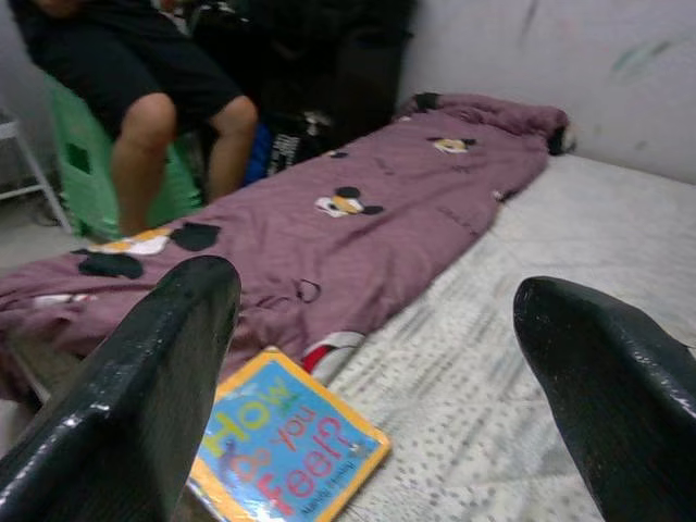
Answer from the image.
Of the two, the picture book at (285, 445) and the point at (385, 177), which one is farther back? The point at (385, 177)
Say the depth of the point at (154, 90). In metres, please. 1.005 m
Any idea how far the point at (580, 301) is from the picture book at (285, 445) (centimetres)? 42.9 cm
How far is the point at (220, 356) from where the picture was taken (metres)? 0.094 m
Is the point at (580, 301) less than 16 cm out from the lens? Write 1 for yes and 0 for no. 1
